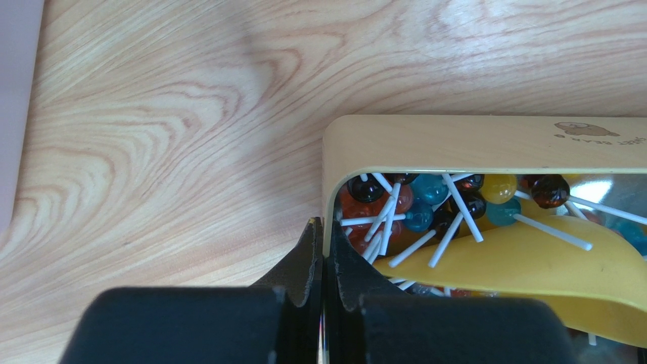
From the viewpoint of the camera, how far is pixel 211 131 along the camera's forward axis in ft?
0.470

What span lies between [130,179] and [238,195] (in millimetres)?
51

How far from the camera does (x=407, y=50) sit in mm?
127

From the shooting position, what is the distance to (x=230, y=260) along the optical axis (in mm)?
181

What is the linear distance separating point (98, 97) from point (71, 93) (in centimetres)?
1.1

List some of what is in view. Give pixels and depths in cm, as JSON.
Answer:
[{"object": "tin", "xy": [470, 143], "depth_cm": 11.2}]

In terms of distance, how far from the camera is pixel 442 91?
0.441 ft

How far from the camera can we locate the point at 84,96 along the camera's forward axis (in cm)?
13.5

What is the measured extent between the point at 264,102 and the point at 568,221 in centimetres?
14.0

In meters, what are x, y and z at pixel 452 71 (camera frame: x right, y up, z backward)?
(0.050, 0.045, -0.131)

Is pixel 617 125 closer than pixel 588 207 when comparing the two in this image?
Yes

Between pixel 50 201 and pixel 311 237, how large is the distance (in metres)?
0.140

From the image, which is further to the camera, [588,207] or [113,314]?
[588,207]

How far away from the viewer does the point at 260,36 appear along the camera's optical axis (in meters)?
0.124

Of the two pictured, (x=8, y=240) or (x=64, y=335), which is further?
(x=64, y=335)

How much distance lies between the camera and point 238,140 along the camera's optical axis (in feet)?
0.477

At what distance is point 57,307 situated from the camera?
200 millimetres

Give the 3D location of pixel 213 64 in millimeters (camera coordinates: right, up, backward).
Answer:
(-46, 47, -129)
